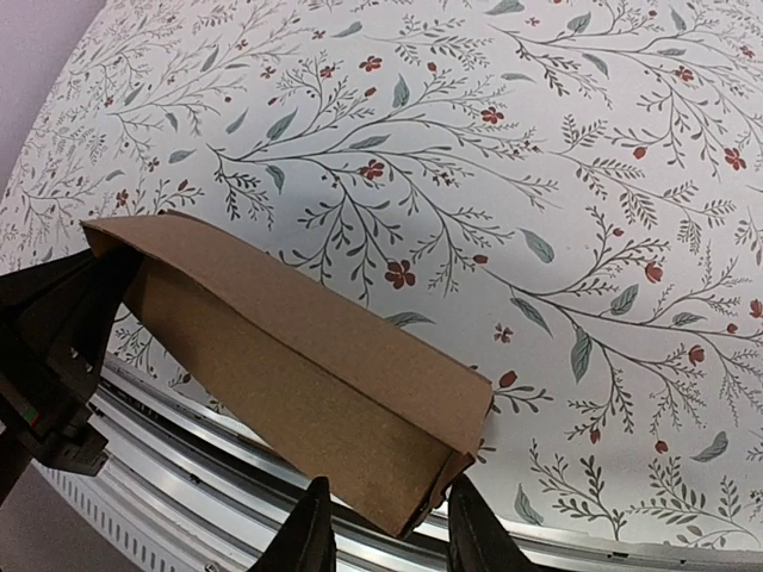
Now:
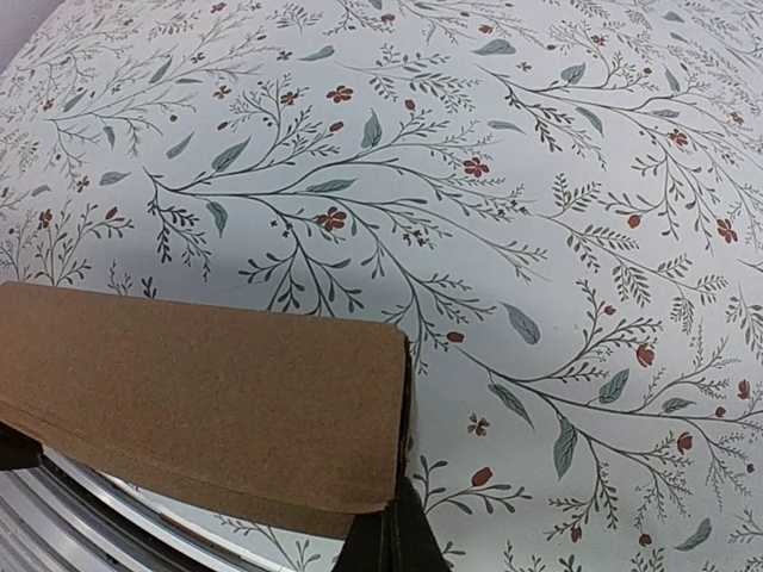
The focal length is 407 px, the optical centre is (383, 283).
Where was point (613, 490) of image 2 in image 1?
[628, 395]
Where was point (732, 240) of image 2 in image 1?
[740, 167]
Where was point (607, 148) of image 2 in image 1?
[612, 88]
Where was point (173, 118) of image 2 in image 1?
[227, 99]
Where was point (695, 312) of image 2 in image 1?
[703, 234]
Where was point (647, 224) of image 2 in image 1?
[653, 155]
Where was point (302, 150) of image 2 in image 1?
[342, 115]
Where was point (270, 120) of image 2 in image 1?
[312, 92]
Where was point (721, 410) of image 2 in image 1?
[733, 327]
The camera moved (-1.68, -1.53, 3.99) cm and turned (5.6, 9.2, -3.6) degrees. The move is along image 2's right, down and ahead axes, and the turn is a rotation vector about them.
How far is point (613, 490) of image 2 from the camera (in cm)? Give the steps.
Match in image 1: (628, 395)
Lens distortion: too large to triangulate
Depth by eye: about 16.6 cm
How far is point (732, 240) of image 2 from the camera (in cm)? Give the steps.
Match in image 1: (740, 167)
Lens distortion: too large to triangulate
Depth by eye: about 20.0 cm
